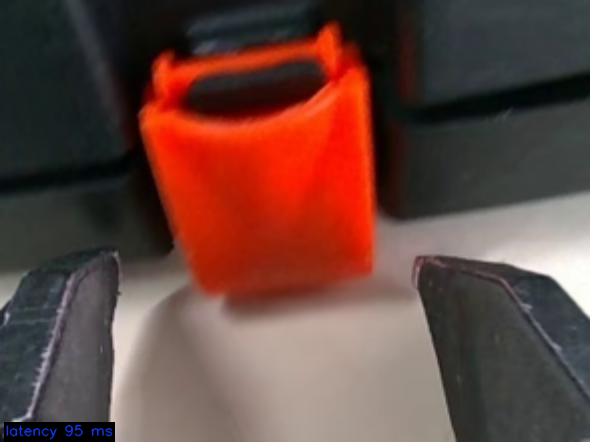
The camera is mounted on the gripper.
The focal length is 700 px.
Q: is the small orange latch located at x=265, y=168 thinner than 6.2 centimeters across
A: yes
